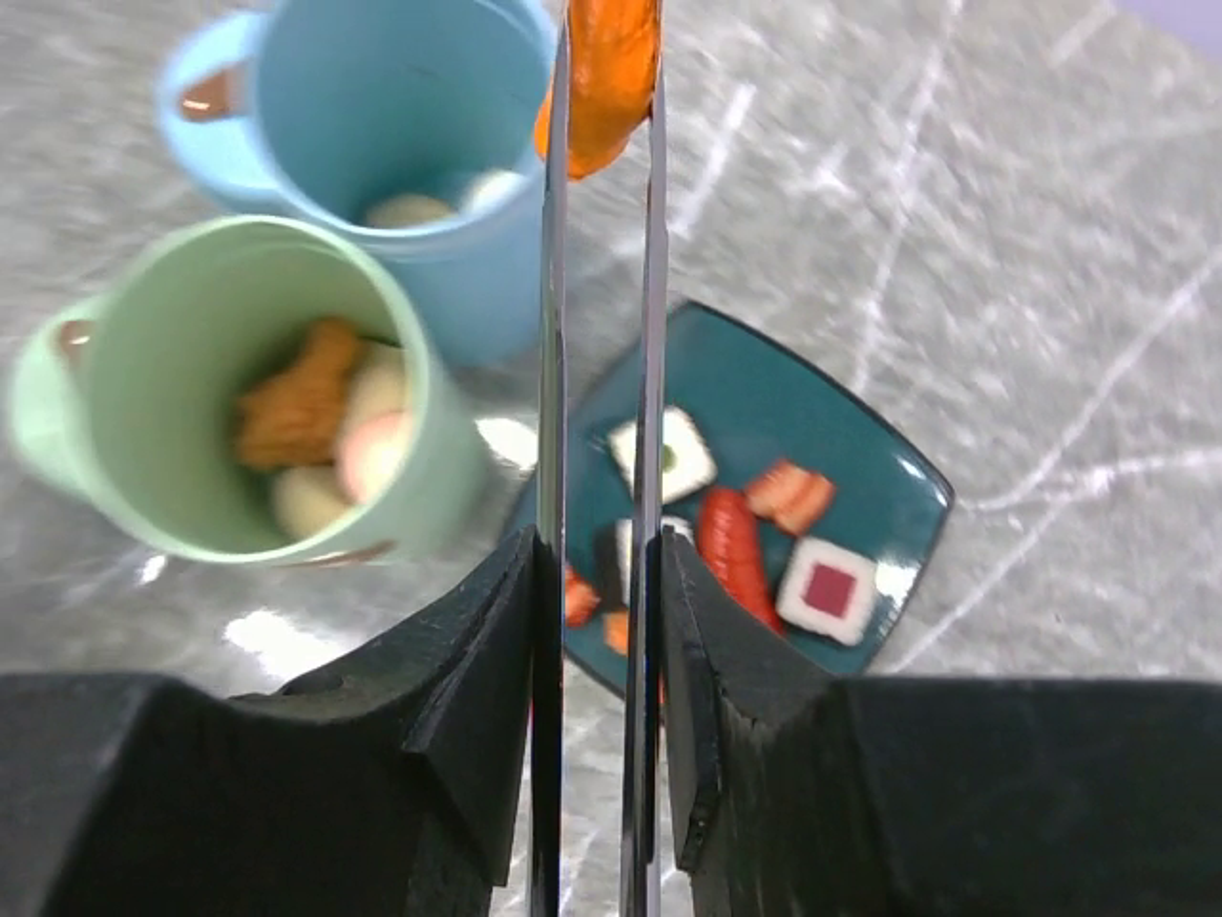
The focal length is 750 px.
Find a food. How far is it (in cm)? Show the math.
Position in the image: (825, 597)
Edge pixels: (784, 573), (872, 607)
Apparent span = √((872 − 784)² + (607 − 573)²) = 94 px
Physical span ≈ 4.3 cm
Depth = focal length × physical span / apparent span = 750 × 4.3 / 94 = 34.3 cm
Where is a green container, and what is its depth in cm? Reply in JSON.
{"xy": [121, 419], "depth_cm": 23.5}
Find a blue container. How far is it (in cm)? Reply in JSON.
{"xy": [375, 100], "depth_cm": 30.5}
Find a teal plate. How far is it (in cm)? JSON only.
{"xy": [760, 405], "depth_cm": 37.7}
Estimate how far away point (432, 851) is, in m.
0.072
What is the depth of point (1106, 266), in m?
0.423
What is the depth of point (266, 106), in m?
0.250
